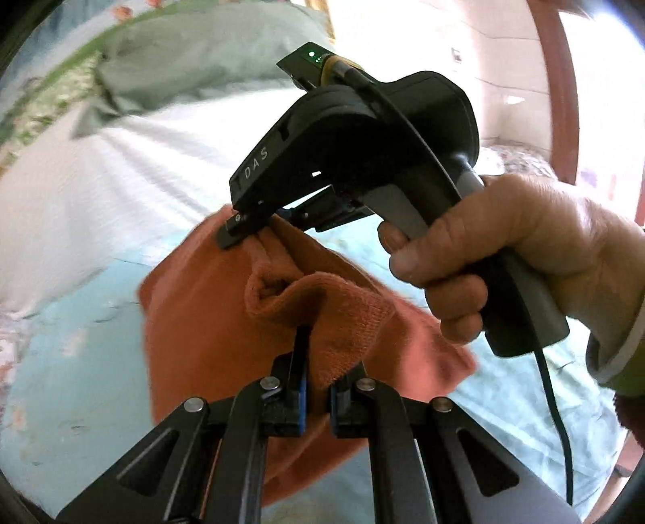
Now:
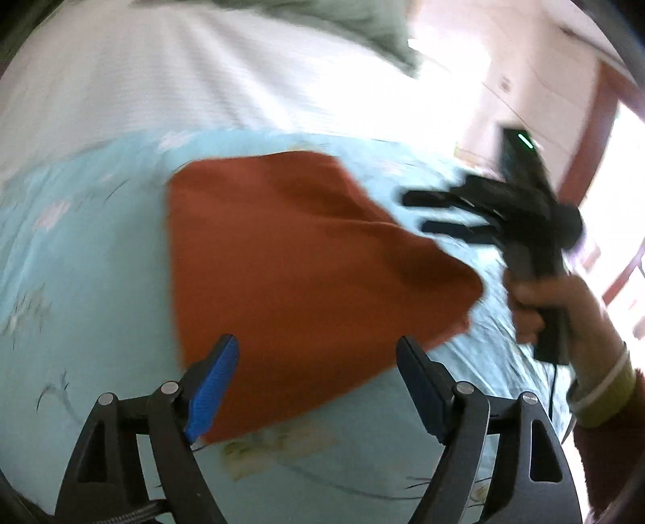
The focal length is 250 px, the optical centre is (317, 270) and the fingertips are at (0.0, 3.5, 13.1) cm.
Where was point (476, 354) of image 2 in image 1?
[492, 394]
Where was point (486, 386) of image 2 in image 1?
[509, 429]
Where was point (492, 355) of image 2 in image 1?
[514, 386]
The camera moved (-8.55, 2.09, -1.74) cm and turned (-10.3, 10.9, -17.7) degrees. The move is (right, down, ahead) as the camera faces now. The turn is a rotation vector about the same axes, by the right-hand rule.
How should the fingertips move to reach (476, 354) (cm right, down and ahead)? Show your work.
Match in image 1: (492, 394)
Lens distortion: too large to triangulate
Depth: about 20.8 cm
Right of the camera: about 16.3 cm
Down from the camera: about 8.6 cm
Offset = (right, down, depth) - fingertips = (16.3, 8.6, 20.8) - (0.0, 3.5, 13.1) = (16.3, 5.1, 7.7) cm
Between the fingers? no
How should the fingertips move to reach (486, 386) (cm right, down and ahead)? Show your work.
Match in image 1: (509, 429)
Lens distortion: too large to triangulate
Depth: about 18.6 cm
Right of the camera: about 16.8 cm
Down from the camera: about 11.6 cm
Offset = (right, down, depth) - fingertips = (16.8, 11.6, 18.6) - (0.0, 3.5, 13.1) = (16.8, 8.1, 5.5) cm
Between the fingers? no
